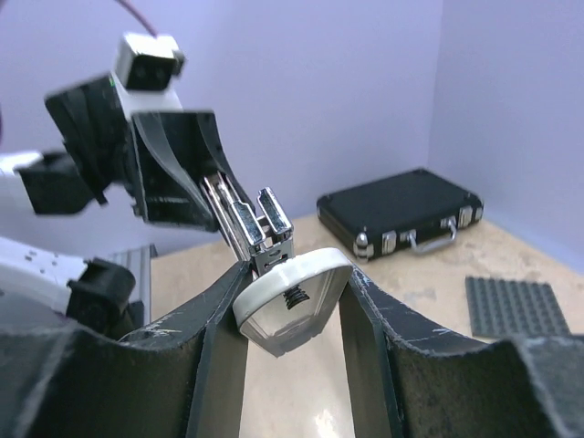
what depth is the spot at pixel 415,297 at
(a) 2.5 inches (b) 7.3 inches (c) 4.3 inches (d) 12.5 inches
c

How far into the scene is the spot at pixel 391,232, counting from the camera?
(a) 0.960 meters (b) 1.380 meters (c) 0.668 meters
c

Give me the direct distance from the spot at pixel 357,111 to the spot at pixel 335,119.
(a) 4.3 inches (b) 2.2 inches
b

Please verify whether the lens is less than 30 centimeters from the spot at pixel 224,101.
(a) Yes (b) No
b

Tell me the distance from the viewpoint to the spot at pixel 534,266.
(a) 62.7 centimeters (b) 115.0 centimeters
a

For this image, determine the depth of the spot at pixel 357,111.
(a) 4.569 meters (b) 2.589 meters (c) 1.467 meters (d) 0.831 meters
d

